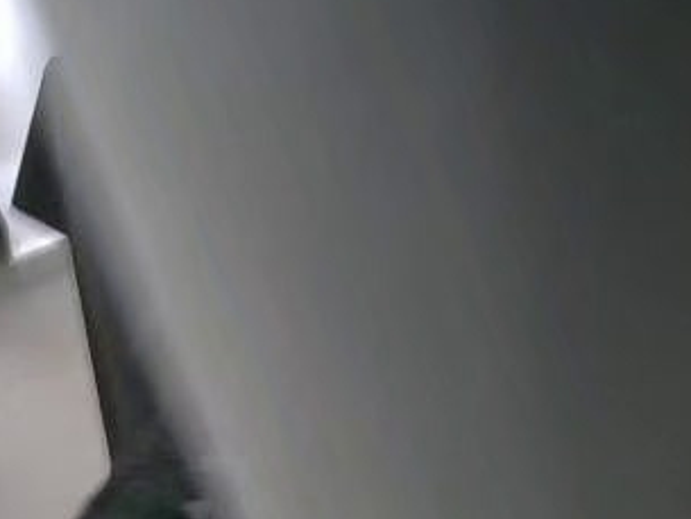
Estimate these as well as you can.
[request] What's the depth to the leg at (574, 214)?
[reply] 1.8in
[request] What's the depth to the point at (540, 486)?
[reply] 2.2in
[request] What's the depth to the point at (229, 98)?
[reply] 2.0in
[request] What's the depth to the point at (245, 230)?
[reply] 2.1in
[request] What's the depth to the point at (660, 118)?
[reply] 1.7in
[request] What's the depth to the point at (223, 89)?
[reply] 2.0in
